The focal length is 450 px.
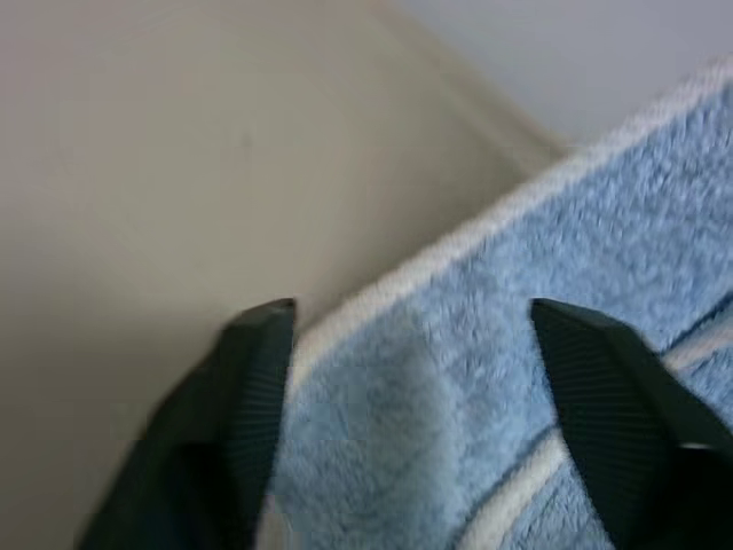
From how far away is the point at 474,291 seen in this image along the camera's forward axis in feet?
0.37

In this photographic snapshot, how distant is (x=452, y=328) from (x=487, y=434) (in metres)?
0.03

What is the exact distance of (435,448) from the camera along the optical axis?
0.361ft

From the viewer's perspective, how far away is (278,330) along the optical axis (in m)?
0.09

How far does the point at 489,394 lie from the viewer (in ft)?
0.38

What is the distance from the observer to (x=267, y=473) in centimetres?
7.6

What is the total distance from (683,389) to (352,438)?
0.07 m

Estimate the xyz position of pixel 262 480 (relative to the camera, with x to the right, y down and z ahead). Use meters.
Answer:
(-0.017, 0.034, 0.074)

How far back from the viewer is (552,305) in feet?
0.32

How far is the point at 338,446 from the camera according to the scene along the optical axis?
10.6cm

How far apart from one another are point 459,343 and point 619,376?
45 mm

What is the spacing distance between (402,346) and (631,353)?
0.05 metres

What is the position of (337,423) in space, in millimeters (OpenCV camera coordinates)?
(-7, 35, 106)

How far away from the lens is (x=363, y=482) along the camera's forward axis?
0.345 feet

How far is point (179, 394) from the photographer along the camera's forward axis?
66 mm

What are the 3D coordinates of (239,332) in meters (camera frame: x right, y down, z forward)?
(-0.022, 0.010, 0.078)
